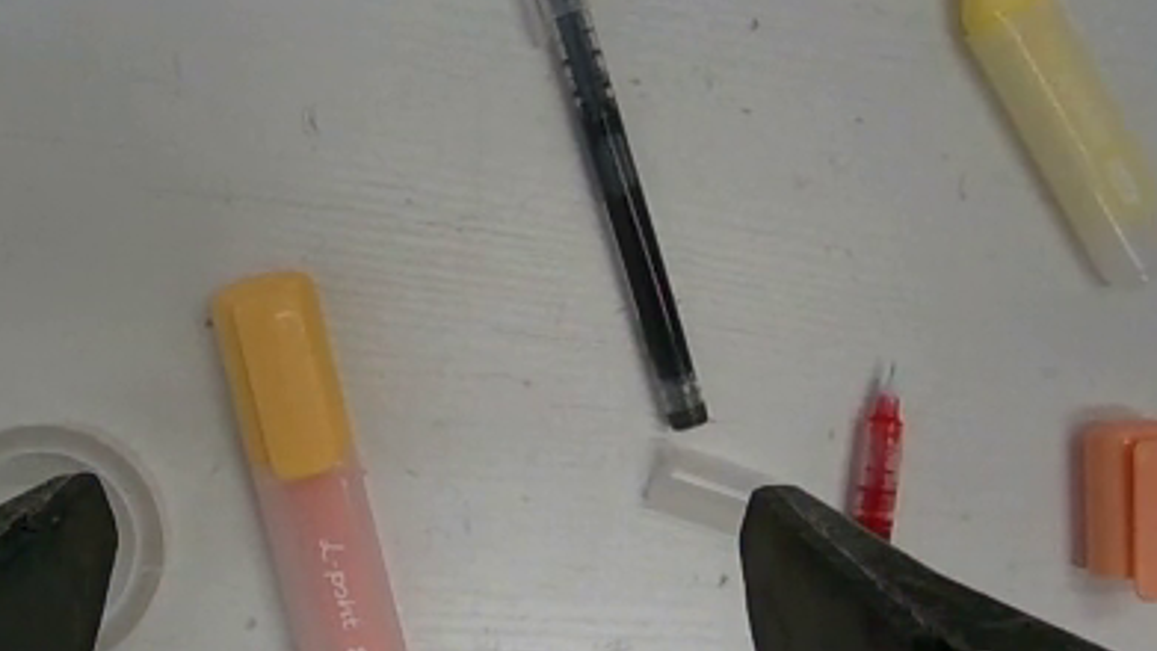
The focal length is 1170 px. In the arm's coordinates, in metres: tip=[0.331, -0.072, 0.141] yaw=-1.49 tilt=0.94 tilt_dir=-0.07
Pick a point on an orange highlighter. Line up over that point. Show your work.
Orange highlighter: pixel (270, 329)
Going straight down, the gripper lands at: (340, 473)
Gap right in the picture ≈ -0.016 m
Gap up in the picture ≈ 0.031 m
Picture right, in the arm's axes = (cos(yaw), sin(yaw)) = (cos(-1.49), sin(-1.49)) = (0.081, -0.997)
Picture up, in the arm's axes = (-sin(yaw), cos(yaw)) = (0.997, 0.081)
Move = gap right * picture right + gap up * picture up = -0.016 * (0.081, -0.997) + 0.031 * (0.997, 0.081) = (0.030, 0.018) m
Target = tip + move = (0.331, -0.072) + (0.030, 0.018) = (0.361, -0.054) m
Distance to move = sqrt(0.030^2 + 0.018^2) = 0.035 m
Lined up to begin with (within 0.02 m)? 0.035 >= 0.02, so no
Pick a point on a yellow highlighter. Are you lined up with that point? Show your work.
Yellow highlighter: pixel (1028, 48)
Going straight down, the gripper lands at: (340, 473)
Gap right in the picture ≈ 0.170 m
Gap up in the picture ≈ 0.106 m
Picture right, in the arm's axes = (cos(yaw), sin(yaw)) = (cos(-1.49), sin(-1.49)) = (0.081, -0.997)
Picture up, in the arm's axes = (-sin(yaw), cos(yaw)) = (0.997, 0.081)
Move = gap right * picture right + gap up * picture up = 0.170 * (0.081, -0.997) + 0.106 * (0.997, 0.081) = (0.119, -0.161) m
Target = tip + move = (0.331, -0.072) + (0.119, -0.161) = (0.450, -0.233) m
Distance to move = sqrt(0.119^2 + (-0.161)^2) = 0.200 m
Lined up (within 0.02 m)? 0.200 >= 0.02, so no
